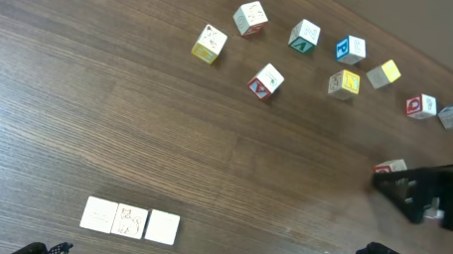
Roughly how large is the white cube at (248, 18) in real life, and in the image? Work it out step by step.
True span ~ 3.9 cm
Edge pixels: (236, 24), (263, 12)
Span in pixels = sqrt((263 - 236)**2 + (24 - 12)**2) = 30 px
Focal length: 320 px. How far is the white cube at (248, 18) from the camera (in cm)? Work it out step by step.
Distance from the camera = focal length * true span / span in pixels = 320 * 3.9 / 30 = 41.6 cm
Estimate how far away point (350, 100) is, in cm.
48.9
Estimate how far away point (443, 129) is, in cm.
54.9
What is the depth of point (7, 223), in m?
0.310
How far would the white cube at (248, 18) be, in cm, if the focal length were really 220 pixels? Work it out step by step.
Distance from the camera = focal length * true span / span in pixels = 220 * 3.9 / 30 = 28.6 cm
